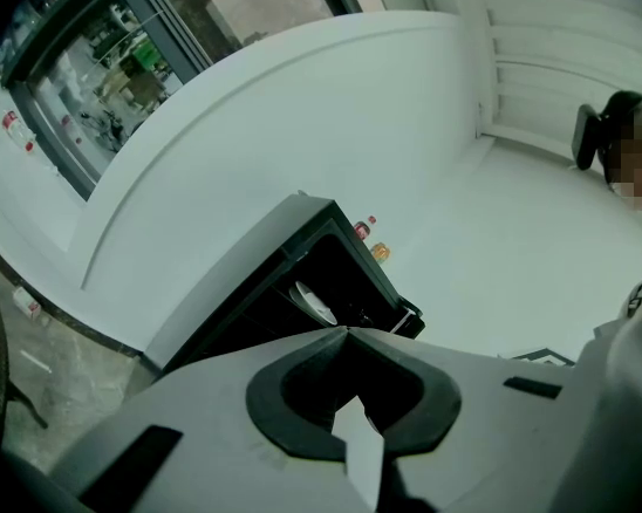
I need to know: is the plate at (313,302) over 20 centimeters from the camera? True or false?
True.
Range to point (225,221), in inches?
Depth: 19.9 inches.
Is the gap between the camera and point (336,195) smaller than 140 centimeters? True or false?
True.
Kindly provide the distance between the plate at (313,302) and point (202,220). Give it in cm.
Straight line: 39.3 centimeters.
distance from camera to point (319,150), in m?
Roughly 0.526 meters from the viewpoint.
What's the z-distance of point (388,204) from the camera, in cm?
Somewhere near 80.9 centimeters.
